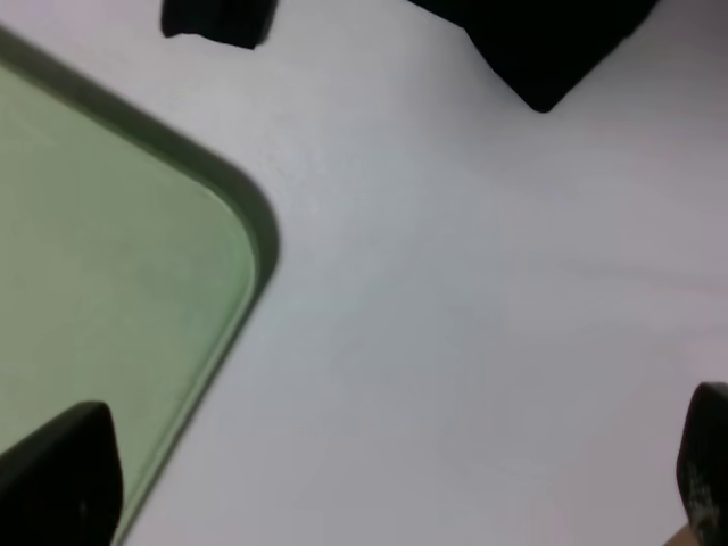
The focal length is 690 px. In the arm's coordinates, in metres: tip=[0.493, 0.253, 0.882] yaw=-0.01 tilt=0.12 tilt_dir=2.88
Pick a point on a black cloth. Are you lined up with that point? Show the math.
Black cloth: pixel (542, 44)
Where the gripper would land: (423, 211)
Error right in the image ≈ 0.037 m
Error up in the image ≈ 0.060 m
Image right, in the arm's axes = (cos(yaw), sin(yaw)) = (cos(-0.01), sin(-0.01)) = (1.000, -0.010)
Image up, in the arm's axes = (-sin(yaw), cos(yaw)) = (0.010, 1.000)
Move = error right × image right + error up × image up = 0.037 × (1.000, -0.010) + 0.060 × (0.010, 1.000) = (0.038, 0.060) m
Target = tip + move = (0.493, 0.253) + (0.038, 0.060) = (0.531, 0.313) m
Distance to move = √(0.038² + 0.060²) = 0.071 m
Lined up (within 0.02 m)? 0.071 ≥ 0.02, so no
